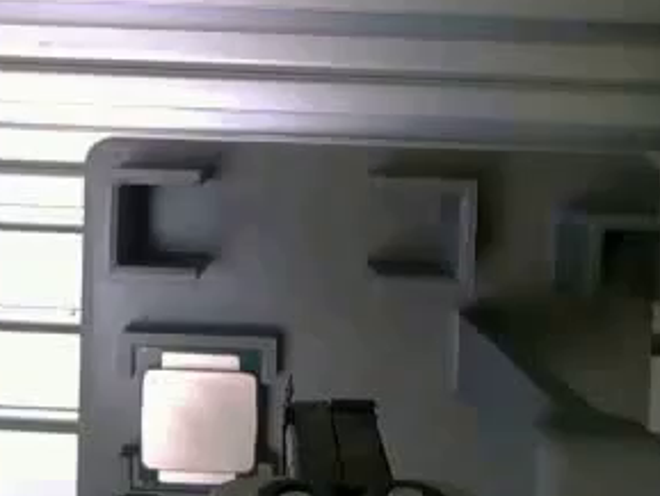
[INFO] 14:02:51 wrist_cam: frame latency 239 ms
Work out how far point <284, 387> is from the camera's viewpoint. I need it in millimetres. Number only.
Answer: 349
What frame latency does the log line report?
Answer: The log line reports a frame latency of 239 ms.
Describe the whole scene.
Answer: A camera looks down on a dark grey fixture plate with raised bracket-like holders, one of which has a metallic-topped part in it. Ridged, silvery metal runs along the top and left of the view. Black gripper parts show at the bottom edge.
Looking at this photo, what's the depth of the cpu at <199, 419> (millimetres)? Number only.
Answer: 335
does point <238, 458> exceed 400 mm in distance from the camera
Answer: no
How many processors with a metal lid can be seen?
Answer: There is one processor with a metal lid in view.
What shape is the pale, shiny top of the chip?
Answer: Square with rounded corners
How much more remote from the camera is point <304, 56> than point <572, 398> (millimetres)? Number only.
Answer: 101
